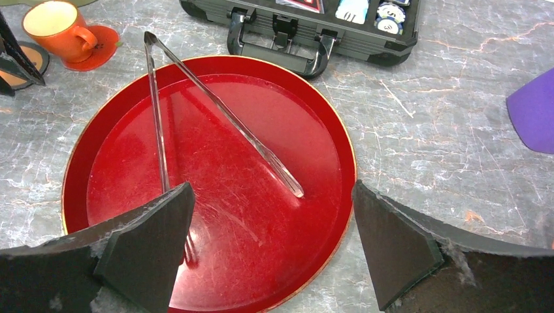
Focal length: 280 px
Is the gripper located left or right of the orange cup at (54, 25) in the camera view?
right
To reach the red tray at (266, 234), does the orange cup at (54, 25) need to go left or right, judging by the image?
right
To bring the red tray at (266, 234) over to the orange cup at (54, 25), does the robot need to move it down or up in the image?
up
